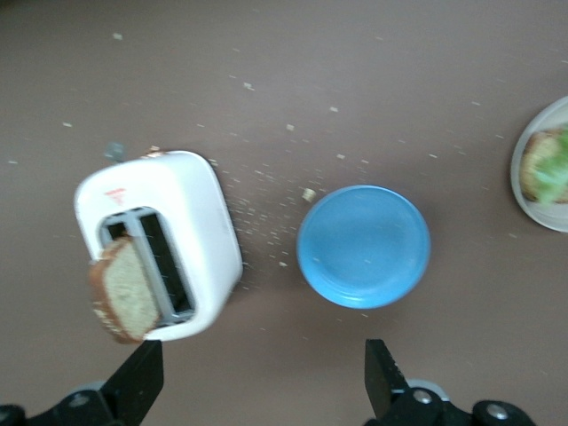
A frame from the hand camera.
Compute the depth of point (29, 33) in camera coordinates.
around 49.8 cm
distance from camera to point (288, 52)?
around 48.7 cm
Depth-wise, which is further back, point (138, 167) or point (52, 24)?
point (52, 24)
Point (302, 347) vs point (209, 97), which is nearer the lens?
point (209, 97)
